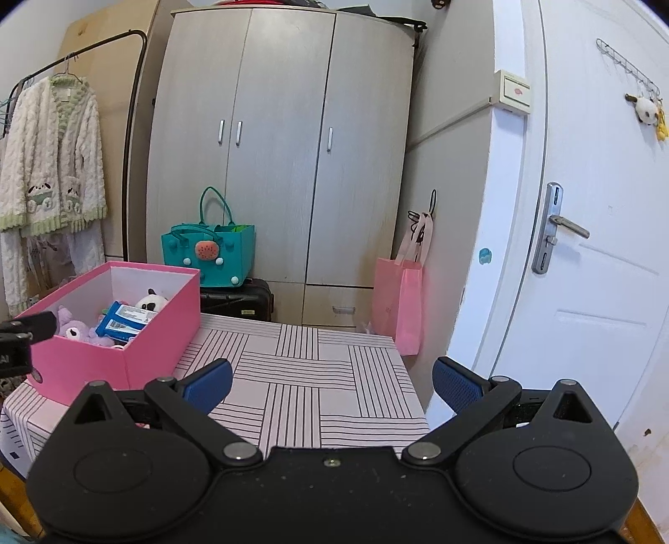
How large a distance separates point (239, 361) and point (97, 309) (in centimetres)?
30.0

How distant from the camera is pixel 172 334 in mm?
397

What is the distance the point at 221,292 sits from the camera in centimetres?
105.9

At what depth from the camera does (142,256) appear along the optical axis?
128.9 centimetres

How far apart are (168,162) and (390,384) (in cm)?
115.7

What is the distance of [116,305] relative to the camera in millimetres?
424

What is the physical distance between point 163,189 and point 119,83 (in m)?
0.640

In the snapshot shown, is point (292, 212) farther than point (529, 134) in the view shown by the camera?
Yes

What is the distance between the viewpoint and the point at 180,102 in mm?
977

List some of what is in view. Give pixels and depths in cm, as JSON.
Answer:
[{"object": "striped tabletop", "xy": [301, 377], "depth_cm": 45.8}]

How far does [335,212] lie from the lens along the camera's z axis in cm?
121.5

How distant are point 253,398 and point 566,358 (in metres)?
0.846

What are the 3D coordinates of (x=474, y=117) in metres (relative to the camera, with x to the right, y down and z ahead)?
(0.353, -0.425, 0.622)

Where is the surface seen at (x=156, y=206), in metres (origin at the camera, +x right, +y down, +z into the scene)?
(-0.718, -0.345, 1.107)

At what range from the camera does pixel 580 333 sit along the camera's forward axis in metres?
0.673

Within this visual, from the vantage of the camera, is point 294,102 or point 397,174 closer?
point 294,102

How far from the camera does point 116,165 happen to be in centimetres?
110.1

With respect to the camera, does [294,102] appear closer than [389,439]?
No
